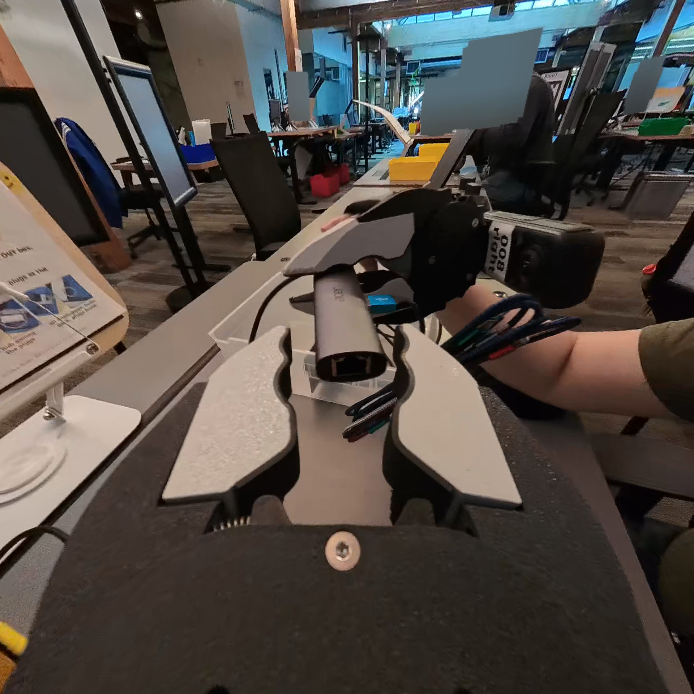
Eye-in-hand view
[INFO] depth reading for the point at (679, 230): 283.0cm
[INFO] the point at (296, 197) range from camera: 431.2cm
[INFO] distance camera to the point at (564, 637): 4.1cm
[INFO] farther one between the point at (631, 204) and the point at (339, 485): the point at (631, 204)
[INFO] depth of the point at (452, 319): 33.4cm
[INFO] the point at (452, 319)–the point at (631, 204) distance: 444.4cm
